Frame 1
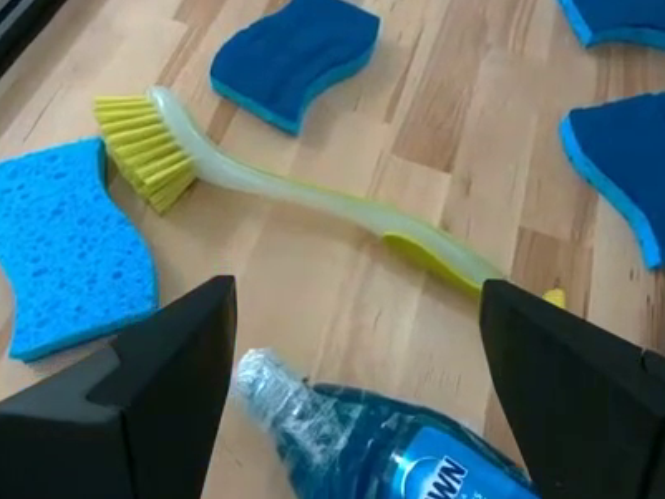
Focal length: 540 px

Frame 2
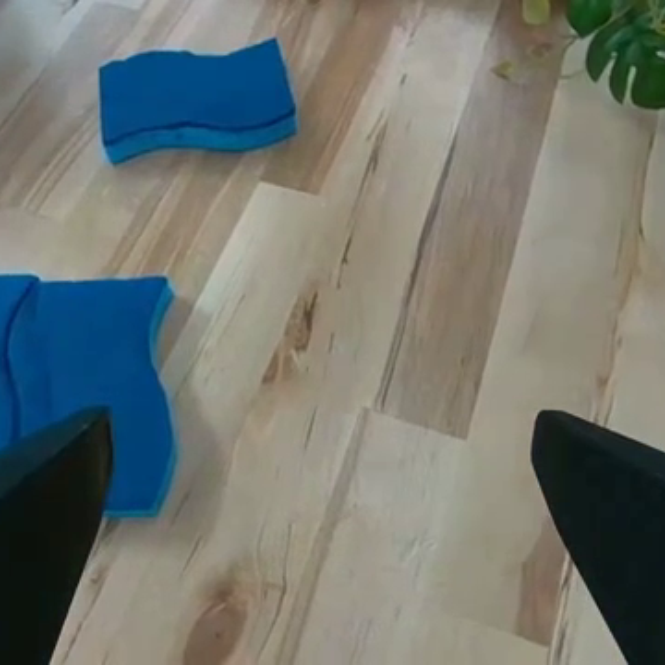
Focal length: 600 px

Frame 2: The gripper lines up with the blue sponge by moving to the left.
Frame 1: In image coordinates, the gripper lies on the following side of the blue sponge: right.
